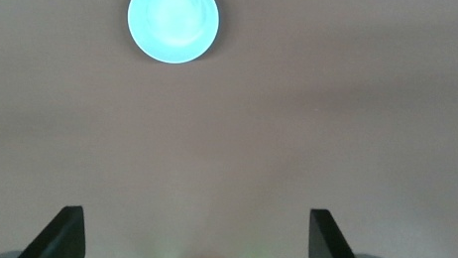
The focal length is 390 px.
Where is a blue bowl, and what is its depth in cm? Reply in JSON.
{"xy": [173, 12], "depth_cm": 54.8}
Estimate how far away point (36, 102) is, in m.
0.584
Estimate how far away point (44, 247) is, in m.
0.119
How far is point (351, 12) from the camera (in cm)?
55.8
